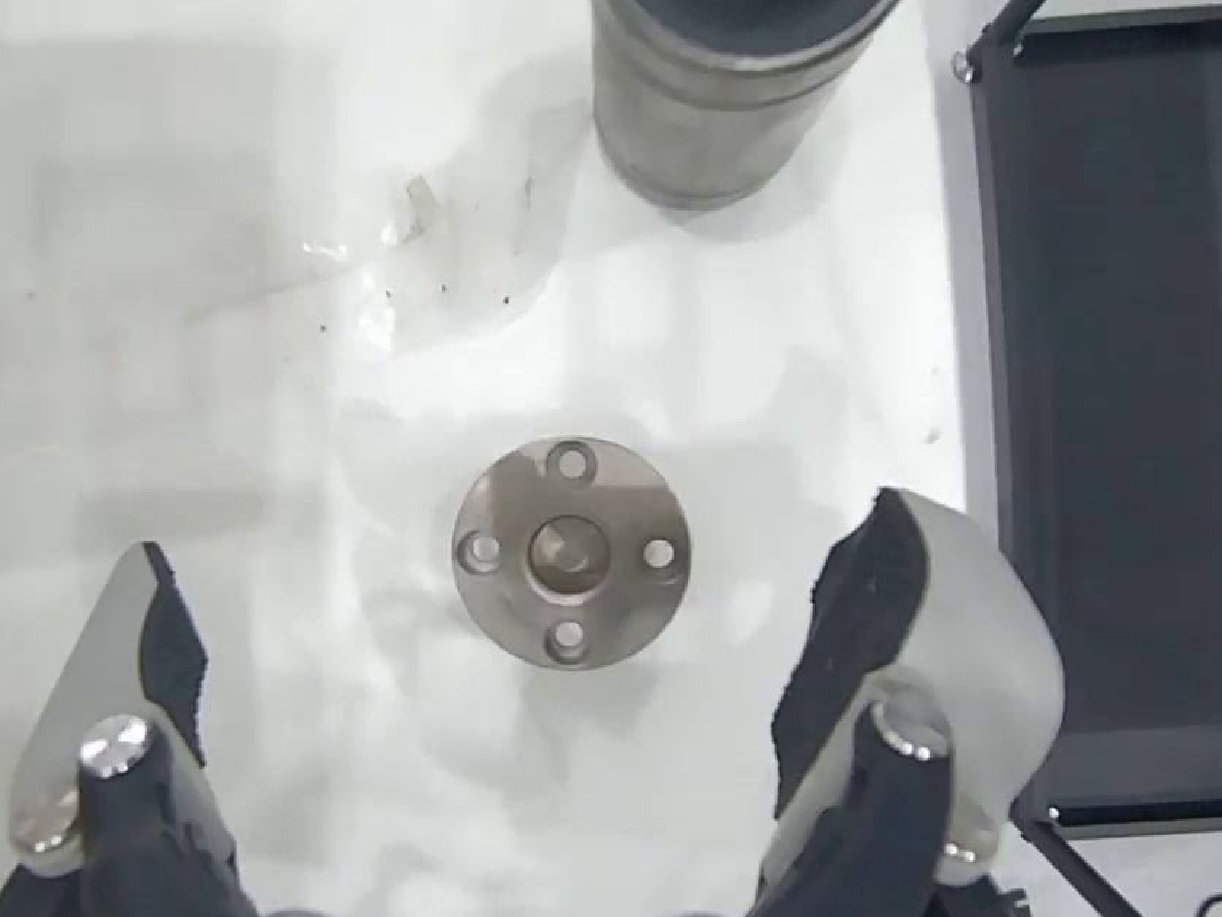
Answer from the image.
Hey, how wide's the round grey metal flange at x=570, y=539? 54 mm
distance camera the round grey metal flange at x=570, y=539 159 mm
